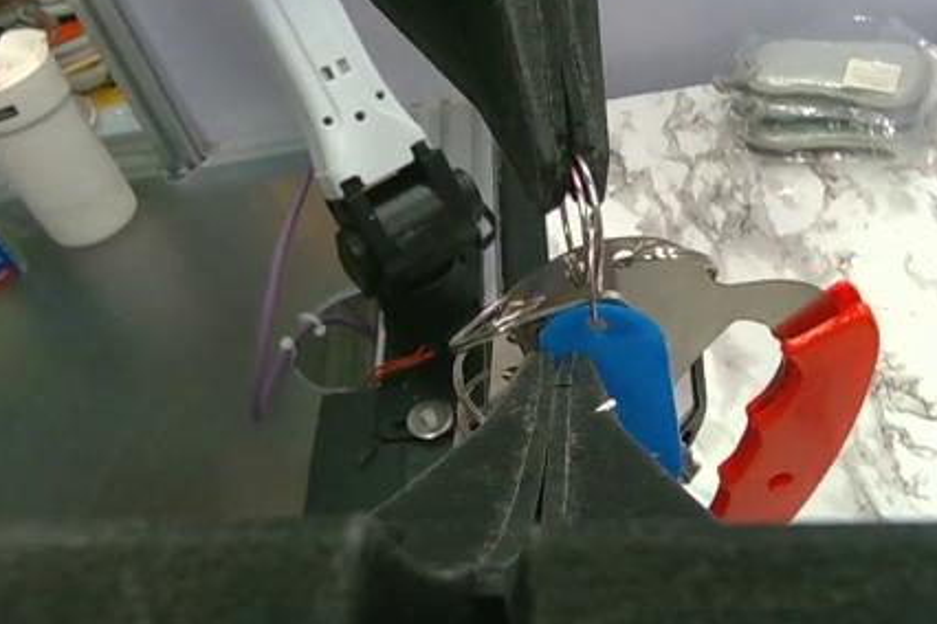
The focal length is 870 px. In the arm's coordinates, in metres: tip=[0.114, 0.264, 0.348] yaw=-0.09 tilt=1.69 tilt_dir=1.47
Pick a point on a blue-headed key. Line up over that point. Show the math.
Blue-headed key: at (634, 365)
Spot straight below the gripper: (560, 373)
Gap right in the image ≈ 0.012 m
Gap up in the image ≈ -0.003 m
Image right, in the arm's axes = (cos(yaw), sin(yaw)) = (cos(-0.09), sin(-0.09)) = (0.996, -0.090)
Image up, in the arm's axes = (-sin(yaw), cos(yaw)) = (0.090, 0.996)
Move = gap right × image right + gap up × image up = 0.012 × (0.996, -0.090) + (-0.003) × (0.090, 0.996) = (0.012, -0.004) m
New position = tip + move = (0.114, 0.264) + (0.012, -0.004) = (0.126, 0.260) m
Distance to move = √(0.012² + (-0.004)²) = 0.013 m
Already lined up (within 0.02 m)? 0.013 < 0.02, so yes
